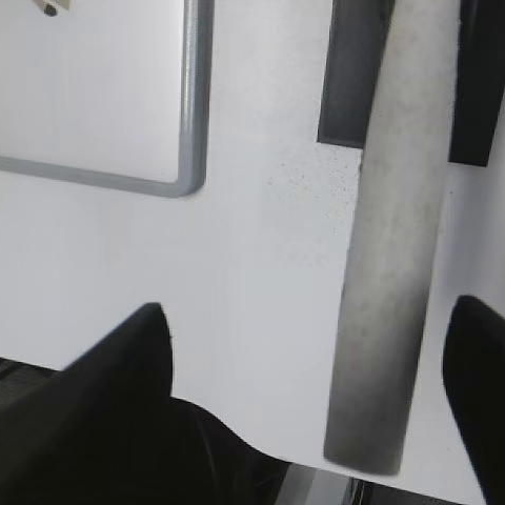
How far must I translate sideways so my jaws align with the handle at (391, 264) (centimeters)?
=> Right: 1.7 centimeters
